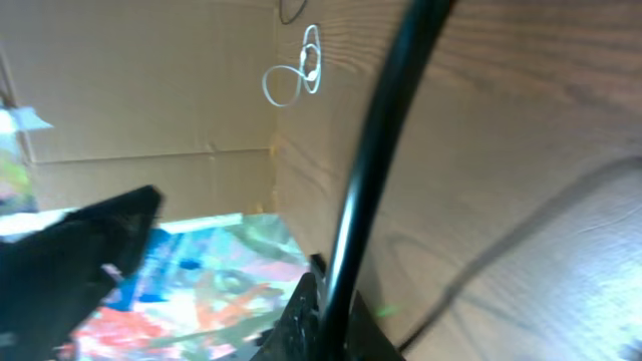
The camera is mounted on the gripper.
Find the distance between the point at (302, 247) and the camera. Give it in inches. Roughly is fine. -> 32 in
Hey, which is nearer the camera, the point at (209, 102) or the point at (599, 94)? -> The point at (599, 94)
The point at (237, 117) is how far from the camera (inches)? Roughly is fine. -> 35 in
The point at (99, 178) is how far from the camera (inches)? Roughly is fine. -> 33 in
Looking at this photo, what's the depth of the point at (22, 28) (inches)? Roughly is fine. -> 27 in
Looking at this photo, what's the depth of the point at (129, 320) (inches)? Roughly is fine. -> 39 in
